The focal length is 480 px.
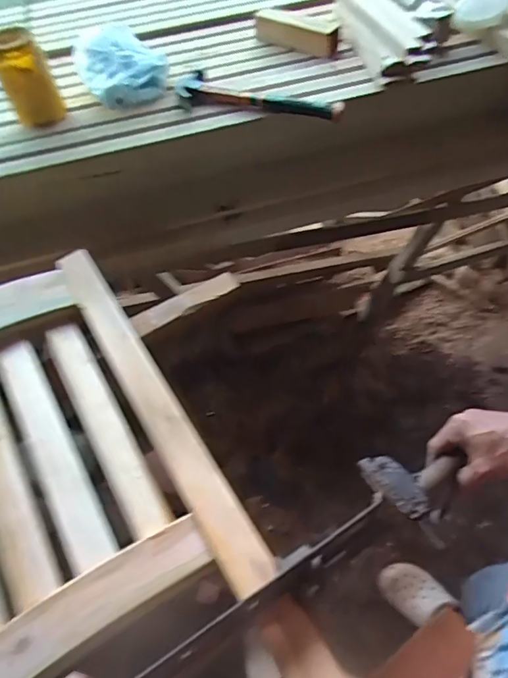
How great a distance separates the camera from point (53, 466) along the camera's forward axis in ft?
1.905

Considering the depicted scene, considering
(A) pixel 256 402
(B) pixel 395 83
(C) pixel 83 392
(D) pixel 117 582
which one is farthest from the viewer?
(A) pixel 256 402

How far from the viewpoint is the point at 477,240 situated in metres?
1.505

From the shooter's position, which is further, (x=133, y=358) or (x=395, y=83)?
(x=395, y=83)

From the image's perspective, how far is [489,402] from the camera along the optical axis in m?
1.521

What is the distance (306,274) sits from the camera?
1417 mm

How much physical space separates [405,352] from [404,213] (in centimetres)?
54.1

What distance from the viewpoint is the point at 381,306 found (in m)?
1.598

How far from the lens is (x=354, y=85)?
89.6cm

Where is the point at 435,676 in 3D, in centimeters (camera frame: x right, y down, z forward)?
(17.8, 33.0, 46.5)

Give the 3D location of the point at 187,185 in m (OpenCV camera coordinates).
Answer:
(-0.131, -0.304, 0.941)

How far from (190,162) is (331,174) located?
275 mm

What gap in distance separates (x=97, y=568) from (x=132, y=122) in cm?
77.3

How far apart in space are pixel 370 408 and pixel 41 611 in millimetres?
1210

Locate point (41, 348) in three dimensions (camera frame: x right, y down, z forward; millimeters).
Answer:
(-311, 14, 695)

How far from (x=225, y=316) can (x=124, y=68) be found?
0.743 m

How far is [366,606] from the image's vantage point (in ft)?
3.847

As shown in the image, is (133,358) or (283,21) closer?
(133,358)

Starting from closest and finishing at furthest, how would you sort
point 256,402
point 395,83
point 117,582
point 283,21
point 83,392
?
point 117,582 < point 83,392 < point 395,83 < point 283,21 < point 256,402

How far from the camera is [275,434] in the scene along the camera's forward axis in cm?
145.6

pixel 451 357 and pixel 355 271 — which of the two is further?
pixel 451 357

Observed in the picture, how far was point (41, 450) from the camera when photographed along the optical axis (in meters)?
0.595

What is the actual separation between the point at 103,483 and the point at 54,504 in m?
0.058
